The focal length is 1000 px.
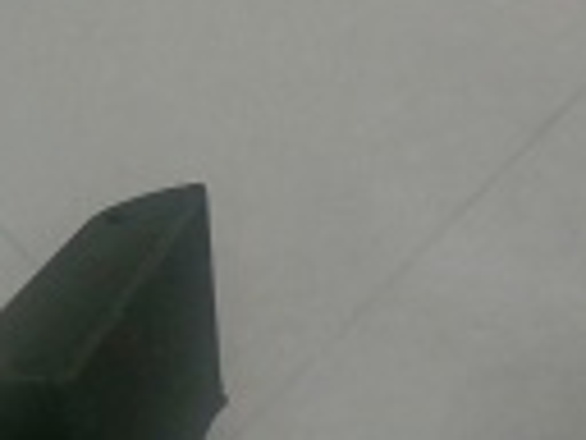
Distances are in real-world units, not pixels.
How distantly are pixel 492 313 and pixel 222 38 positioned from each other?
0.069 meters

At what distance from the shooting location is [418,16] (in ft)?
0.541

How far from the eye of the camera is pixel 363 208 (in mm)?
149

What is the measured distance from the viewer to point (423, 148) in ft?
0.499

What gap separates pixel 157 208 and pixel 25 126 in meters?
0.085

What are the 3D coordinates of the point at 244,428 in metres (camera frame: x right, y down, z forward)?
(-0.006, 0.028, 0.137)

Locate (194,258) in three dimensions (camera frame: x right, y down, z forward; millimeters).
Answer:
(-9, 4, 95)

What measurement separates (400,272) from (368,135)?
0.025m

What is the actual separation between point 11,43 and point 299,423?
91 millimetres

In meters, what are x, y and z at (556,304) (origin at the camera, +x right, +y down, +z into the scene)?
(0.037, 0.012, 0.134)

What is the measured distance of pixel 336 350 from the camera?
5.50 inches

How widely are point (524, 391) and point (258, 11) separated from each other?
82 millimetres

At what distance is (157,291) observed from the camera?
0.086 m

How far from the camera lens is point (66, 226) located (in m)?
0.161

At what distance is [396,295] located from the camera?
141 millimetres

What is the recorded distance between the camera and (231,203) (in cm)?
15.6

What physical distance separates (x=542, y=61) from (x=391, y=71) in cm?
2.4

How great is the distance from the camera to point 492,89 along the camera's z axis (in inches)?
6.07
